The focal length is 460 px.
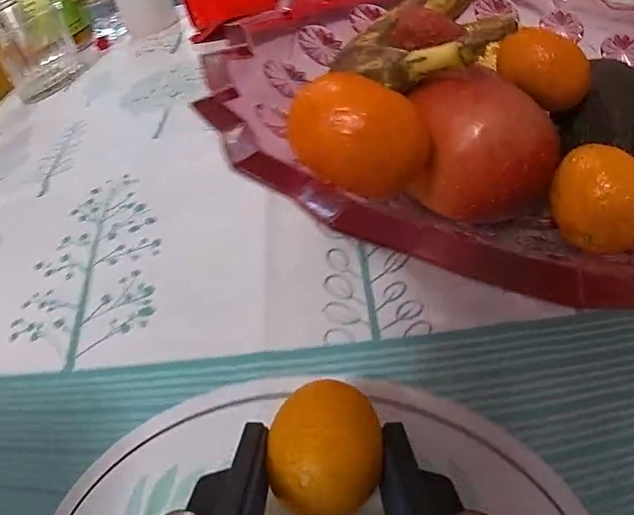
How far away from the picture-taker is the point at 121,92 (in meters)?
0.341

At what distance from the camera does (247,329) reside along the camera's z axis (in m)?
0.170

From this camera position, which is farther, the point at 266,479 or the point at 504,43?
the point at 504,43

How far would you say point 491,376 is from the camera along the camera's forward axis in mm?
144

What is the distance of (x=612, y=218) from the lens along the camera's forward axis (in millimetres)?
129

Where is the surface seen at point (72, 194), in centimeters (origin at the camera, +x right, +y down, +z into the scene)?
(-15.0, -4.3, 25.2)

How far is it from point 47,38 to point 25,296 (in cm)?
31.1

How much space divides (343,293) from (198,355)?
60mm

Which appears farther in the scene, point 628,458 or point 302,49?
point 302,49

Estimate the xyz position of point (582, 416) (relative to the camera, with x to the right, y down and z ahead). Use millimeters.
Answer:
(90, 51, 128)

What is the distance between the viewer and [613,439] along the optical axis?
0.120 meters

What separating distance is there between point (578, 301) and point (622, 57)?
0.234 meters

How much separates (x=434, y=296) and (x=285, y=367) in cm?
6.2

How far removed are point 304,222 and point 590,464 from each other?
5.92 inches

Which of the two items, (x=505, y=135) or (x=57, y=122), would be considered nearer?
(x=505, y=135)

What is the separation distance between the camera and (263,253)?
0.194m

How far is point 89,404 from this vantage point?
6.16 inches

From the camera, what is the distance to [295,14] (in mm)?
225

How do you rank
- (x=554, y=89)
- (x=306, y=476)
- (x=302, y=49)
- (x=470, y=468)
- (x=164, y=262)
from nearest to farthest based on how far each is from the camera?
(x=306, y=476)
(x=470, y=468)
(x=554, y=89)
(x=164, y=262)
(x=302, y=49)

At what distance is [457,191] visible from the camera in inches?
5.93

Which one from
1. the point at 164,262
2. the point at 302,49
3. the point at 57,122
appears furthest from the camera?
the point at 57,122

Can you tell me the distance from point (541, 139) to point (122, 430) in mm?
183

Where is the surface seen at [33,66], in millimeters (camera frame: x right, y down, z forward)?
(-280, -200, 364)
